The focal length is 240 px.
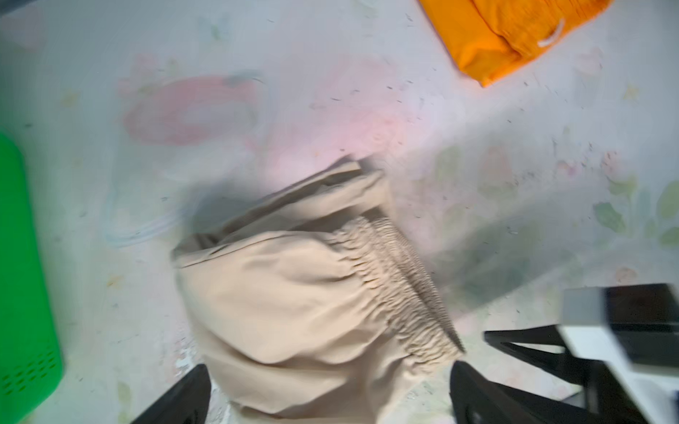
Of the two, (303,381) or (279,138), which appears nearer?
(303,381)

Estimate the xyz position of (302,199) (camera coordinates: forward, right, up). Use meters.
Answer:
(0.289, -0.045, 0.012)

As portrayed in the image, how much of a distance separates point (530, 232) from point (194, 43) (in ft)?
1.566

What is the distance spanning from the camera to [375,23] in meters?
0.320

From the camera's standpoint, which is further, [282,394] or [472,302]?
[472,302]

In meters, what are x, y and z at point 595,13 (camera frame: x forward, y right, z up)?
(0.327, 0.307, 0.221)

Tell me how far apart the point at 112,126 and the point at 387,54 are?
34.4 cm

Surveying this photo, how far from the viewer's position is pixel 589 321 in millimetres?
148

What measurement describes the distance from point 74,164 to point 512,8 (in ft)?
1.737

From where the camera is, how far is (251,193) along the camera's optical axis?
0.299 m

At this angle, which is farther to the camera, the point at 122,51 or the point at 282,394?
the point at 122,51

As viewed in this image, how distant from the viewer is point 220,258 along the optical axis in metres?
0.221

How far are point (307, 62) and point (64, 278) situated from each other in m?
0.384

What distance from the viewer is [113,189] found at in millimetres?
287

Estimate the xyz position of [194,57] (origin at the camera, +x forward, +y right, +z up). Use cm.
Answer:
(30.2, -17.6, 17.4)

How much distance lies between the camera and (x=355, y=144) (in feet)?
1.026

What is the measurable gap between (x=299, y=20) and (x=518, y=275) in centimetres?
41.2

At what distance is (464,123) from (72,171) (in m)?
0.485

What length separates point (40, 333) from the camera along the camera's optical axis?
0.854 ft

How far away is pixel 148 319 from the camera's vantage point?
28.4 centimetres

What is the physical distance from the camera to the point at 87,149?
287mm
